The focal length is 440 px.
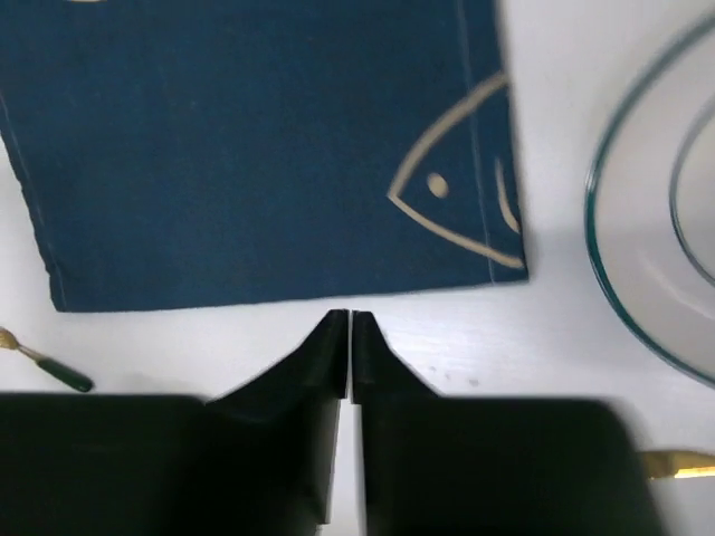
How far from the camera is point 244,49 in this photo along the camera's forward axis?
0.28m

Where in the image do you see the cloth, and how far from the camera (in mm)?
(258,146), 294 mm

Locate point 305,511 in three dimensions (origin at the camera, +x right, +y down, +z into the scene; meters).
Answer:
(-0.010, 0.040, 0.070)

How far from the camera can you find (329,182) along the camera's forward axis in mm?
279

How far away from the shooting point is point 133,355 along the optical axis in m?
0.42

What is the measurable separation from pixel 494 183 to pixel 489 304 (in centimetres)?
6.9

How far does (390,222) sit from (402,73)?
85 mm

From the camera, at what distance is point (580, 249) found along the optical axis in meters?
0.23

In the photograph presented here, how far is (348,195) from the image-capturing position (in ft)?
0.90

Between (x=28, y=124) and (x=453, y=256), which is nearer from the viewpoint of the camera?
(x=453, y=256)

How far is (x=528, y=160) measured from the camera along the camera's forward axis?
22.6 centimetres

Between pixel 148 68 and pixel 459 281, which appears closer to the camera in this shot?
pixel 459 281

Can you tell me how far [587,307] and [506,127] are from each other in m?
0.10

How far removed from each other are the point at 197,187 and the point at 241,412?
293 mm

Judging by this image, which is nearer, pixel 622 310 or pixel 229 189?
pixel 622 310

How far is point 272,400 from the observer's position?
75 mm

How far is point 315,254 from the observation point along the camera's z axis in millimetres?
296

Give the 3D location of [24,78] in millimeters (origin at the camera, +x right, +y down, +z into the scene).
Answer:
(-303, -164, 383)
